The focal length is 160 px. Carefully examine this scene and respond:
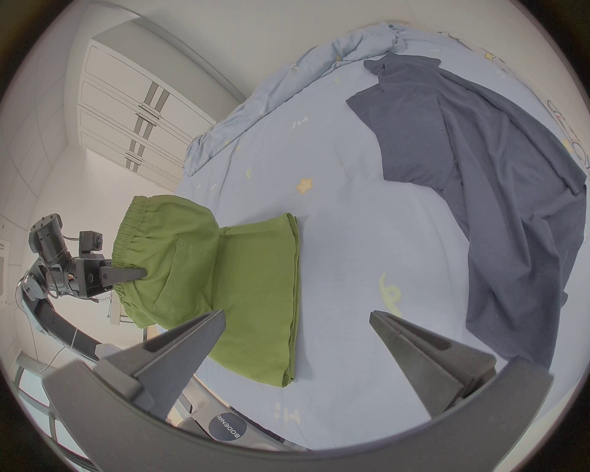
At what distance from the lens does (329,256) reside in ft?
0.73

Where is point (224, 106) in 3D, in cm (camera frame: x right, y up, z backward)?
(-63.6, 117.0, -112.2)

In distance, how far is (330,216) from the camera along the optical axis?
0.24 m

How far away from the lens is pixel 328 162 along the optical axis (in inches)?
11.11

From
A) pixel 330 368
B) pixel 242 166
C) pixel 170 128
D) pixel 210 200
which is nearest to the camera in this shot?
pixel 330 368

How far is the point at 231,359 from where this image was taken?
8.17 inches

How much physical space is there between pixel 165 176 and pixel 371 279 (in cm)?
247.7

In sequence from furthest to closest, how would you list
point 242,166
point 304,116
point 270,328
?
point 242,166
point 304,116
point 270,328

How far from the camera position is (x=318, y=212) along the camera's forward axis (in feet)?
0.84

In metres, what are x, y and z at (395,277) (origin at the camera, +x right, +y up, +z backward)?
(0.117, -0.049, -0.164)

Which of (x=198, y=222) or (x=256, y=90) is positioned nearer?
(x=198, y=222)

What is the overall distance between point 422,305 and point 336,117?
0.40 m

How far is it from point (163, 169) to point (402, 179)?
7.738 ft

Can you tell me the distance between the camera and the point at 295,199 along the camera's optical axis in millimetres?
296

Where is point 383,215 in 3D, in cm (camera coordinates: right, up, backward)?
(11.8, 2.7, -19.6)

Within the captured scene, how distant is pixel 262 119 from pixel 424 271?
722 mm

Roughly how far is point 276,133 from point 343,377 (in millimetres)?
584

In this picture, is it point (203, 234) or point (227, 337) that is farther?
point (203, 234)

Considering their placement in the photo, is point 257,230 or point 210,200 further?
point 210,200

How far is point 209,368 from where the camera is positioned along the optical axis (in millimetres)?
279

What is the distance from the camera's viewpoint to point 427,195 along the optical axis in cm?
16.7

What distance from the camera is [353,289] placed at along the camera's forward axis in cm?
18.8

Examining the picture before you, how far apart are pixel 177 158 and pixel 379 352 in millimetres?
2118
